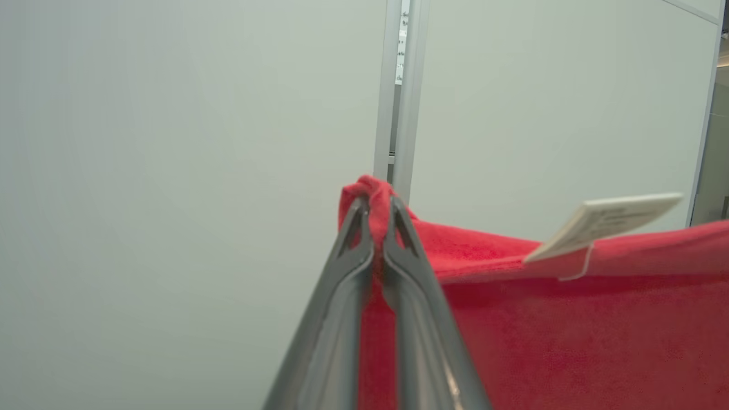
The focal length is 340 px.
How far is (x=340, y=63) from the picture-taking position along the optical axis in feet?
1.977

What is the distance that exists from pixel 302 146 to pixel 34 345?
54.6 centimetres

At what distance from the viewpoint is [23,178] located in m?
0.489

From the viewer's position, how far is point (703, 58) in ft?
2.890

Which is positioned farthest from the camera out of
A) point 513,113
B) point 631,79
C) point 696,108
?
point 696,108

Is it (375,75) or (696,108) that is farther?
(696,108)

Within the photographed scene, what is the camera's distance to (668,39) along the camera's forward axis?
827mm

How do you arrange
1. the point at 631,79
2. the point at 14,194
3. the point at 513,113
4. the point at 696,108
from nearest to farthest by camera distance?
the point at 14,194
the point at 513,113
the point at 631,79
the point at 696,108

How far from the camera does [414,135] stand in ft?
2.203

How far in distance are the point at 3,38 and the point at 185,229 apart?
374mm

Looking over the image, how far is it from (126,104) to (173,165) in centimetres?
11.7

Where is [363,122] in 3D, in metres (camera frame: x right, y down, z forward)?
(0.000, -0.161, 0.635)

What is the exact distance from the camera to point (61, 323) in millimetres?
535

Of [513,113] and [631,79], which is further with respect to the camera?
[631,79]

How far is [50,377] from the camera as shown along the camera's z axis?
1.786 feet

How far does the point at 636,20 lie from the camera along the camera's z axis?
30.83 inches

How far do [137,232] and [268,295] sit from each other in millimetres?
246

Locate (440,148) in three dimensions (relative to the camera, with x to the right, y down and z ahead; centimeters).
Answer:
(16.1, -11.8, 69.1)

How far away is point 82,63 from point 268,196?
34.9 centimetres

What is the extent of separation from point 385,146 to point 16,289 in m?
0.660

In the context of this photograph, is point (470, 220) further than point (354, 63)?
Yes

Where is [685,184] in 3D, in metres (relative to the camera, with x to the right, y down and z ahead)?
(0.947, -0.059, 0.938)

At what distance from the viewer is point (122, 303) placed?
1.830 ft
